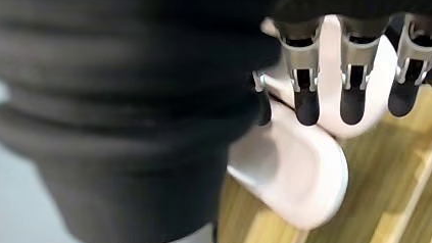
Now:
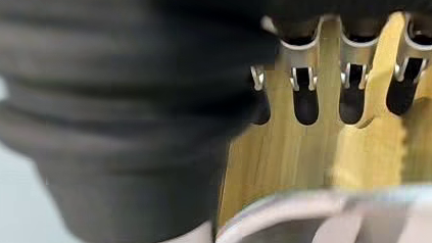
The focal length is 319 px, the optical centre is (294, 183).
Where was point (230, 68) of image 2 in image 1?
on the gripper
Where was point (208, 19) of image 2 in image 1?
on the gripper
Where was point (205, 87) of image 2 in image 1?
on the gripper
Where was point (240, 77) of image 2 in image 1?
on the gripper
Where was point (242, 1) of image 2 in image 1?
on the gripper
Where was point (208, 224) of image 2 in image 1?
on the gripper
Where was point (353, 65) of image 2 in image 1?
on the gripper
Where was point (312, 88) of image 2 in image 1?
on the gripper
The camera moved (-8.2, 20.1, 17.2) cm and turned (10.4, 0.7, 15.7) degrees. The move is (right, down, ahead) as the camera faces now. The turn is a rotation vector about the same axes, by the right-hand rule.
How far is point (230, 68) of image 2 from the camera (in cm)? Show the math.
Same point in image 1: it moves with the camera, so can't triangulate
Depth by eye: about 5.1 cm
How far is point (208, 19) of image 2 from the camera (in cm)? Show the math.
Same point in image 1: it moves with the camera, so can't triangulate
Depth by eye: about 4.5 cm
